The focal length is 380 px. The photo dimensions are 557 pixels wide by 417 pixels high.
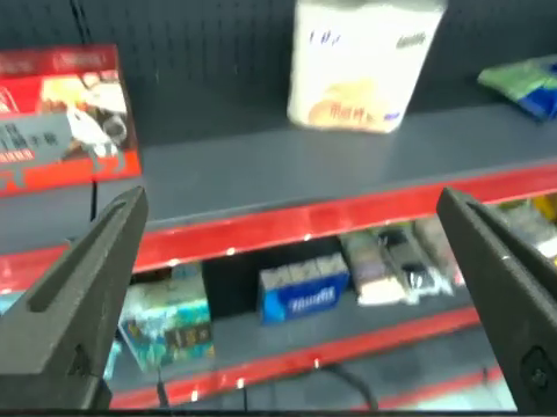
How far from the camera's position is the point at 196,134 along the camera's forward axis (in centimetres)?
49.2

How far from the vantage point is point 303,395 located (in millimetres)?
1011

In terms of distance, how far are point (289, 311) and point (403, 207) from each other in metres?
0.360

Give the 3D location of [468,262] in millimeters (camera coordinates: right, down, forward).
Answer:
(55, 16, 109)

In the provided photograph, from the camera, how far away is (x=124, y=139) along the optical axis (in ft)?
1.293

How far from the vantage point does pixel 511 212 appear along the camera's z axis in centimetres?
98.8

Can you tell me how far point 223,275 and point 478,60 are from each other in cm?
64.7

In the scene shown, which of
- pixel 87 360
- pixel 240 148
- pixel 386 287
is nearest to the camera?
pixel 87 360

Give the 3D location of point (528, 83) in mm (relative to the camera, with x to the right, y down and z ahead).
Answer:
(370, -184, 563)

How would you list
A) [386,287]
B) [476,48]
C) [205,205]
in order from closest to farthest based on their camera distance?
[205,205] < [476,48] < [386,287]

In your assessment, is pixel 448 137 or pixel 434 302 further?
pixel 434 302

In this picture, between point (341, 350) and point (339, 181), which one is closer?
point (339, 181)

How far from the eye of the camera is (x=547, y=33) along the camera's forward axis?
2.279ft

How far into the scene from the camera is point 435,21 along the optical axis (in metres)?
0.418

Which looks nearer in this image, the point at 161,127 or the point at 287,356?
the point at 161,127

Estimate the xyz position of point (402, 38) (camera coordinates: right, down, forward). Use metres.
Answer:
(0.137, -0.188, 0.420)

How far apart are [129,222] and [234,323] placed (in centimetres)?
67.8

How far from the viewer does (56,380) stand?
65 millimetres

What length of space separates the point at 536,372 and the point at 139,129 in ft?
1.641

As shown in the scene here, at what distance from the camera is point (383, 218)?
1.449ft

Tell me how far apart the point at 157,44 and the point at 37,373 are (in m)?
0.577

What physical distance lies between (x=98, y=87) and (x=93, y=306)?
12.68 inches

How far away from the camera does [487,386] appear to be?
118.9cm
